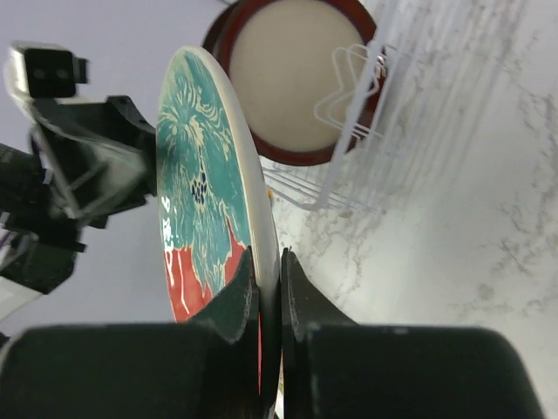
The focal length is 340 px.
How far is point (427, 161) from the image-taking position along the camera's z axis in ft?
1.152

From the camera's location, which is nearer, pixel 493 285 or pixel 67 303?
pixel 493 285

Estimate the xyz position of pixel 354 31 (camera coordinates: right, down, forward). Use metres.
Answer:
(0.088, -0.204, 0.387)

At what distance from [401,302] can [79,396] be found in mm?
352

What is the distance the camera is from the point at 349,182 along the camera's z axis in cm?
45.1

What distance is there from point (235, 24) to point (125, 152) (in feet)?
0.688

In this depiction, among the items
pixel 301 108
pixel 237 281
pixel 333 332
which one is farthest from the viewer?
pixel 301 108

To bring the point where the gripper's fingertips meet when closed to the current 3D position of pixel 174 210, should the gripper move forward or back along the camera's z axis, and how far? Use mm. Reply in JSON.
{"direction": "forward", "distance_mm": 116}

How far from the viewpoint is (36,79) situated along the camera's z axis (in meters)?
0.283

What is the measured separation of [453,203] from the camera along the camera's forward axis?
317 mm

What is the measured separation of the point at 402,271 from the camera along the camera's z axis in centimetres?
35.0

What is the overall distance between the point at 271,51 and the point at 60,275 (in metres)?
0.339

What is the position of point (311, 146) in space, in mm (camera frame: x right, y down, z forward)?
(41, -76, 408)

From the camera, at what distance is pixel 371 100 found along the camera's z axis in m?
0.406

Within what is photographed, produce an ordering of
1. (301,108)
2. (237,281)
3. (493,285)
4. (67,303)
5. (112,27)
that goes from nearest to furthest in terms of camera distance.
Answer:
(237,281) → (493,285) → (301,108) → (112,27) → (67,303)

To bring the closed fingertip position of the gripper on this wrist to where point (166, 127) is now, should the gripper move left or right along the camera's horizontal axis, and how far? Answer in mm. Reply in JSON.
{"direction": "left", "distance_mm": 79}

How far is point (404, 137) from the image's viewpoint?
1.264ft

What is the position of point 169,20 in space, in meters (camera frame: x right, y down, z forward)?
(-0.243, -0.427, 0.761)

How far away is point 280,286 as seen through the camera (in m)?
0.109

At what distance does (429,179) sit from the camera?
0.346 metres

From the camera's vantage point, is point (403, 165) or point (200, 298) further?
point (403, 165)

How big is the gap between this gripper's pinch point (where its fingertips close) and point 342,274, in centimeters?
29.5

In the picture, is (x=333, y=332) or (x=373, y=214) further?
(x=373, y=214)

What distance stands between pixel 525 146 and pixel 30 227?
1.490ft

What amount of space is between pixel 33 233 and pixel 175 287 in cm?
17.5

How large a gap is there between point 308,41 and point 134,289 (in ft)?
2.430

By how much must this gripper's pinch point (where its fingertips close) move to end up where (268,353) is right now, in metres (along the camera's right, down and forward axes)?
(-0.001, 0.020, -0.053)
